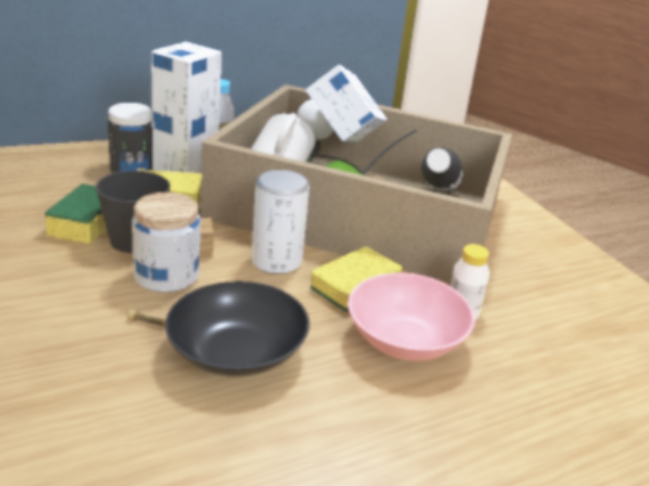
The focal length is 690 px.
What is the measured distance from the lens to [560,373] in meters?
0.790

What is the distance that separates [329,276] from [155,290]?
20.7cm

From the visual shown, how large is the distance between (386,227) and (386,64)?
723 millimetres

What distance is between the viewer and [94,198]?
3.181 ft

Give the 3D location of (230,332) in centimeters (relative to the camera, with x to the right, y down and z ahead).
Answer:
(-10.3, 9.9, 80.1)

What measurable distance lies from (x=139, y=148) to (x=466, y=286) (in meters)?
0.548

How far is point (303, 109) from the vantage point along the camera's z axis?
1.135 meters

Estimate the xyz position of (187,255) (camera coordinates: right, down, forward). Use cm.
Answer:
(-16.0, 1.4, 84.2)

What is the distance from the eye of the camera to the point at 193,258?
85.5cm

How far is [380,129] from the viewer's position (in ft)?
3.850

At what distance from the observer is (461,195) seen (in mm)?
1166

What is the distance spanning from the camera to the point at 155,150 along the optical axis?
3.580 feet

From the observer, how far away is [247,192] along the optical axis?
3.192 feet

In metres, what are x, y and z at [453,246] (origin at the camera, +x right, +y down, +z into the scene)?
(0.171, 0.004, 0.907)

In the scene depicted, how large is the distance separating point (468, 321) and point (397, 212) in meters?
0.186

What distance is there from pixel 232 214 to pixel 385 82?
702 mm

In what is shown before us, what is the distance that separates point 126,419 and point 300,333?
19.3 cm

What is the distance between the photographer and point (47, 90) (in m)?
1.284
